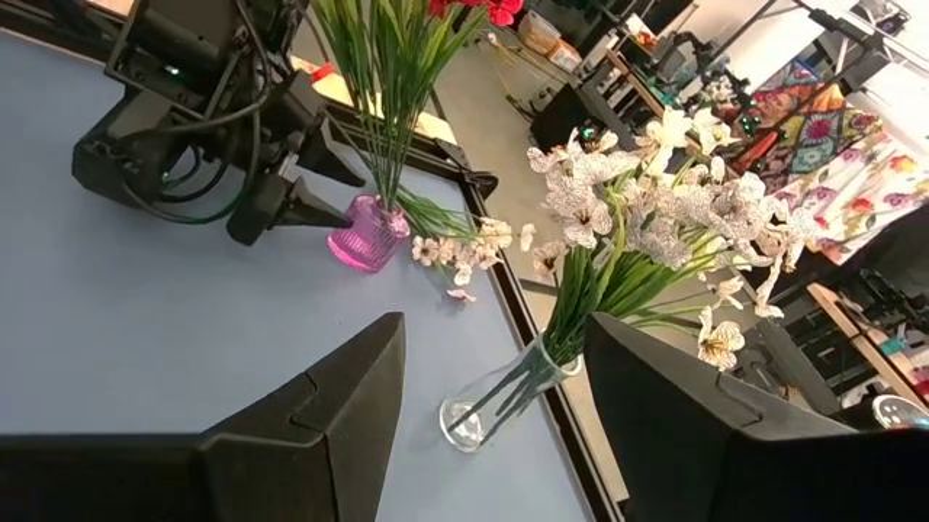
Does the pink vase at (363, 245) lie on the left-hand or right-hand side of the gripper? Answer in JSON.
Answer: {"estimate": "left"}
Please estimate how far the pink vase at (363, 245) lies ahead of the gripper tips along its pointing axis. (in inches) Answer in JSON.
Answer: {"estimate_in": 14.8}
